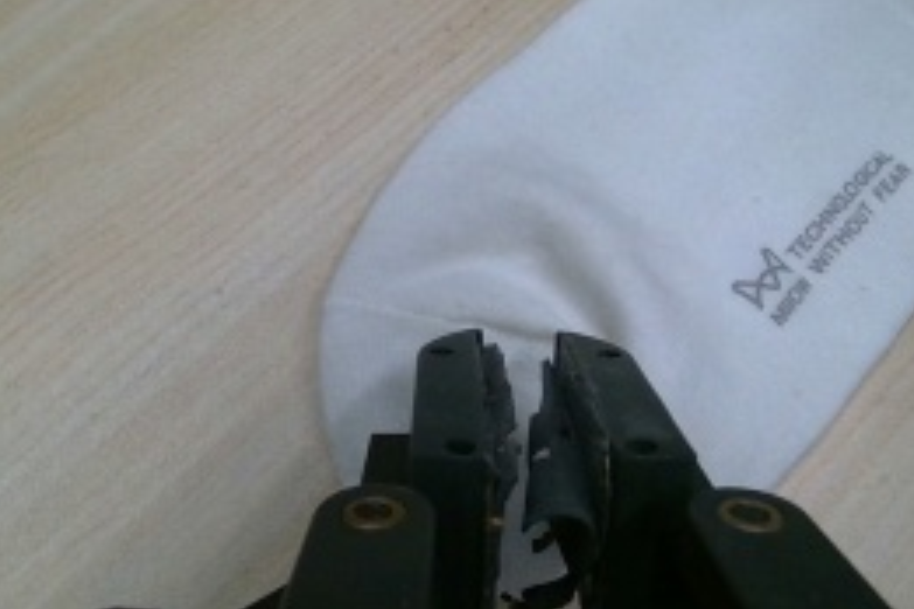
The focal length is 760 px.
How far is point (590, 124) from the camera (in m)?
0.133
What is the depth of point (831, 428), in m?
0.120
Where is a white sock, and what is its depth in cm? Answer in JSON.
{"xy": [698, 190], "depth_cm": 13.1}
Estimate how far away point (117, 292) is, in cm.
11.8
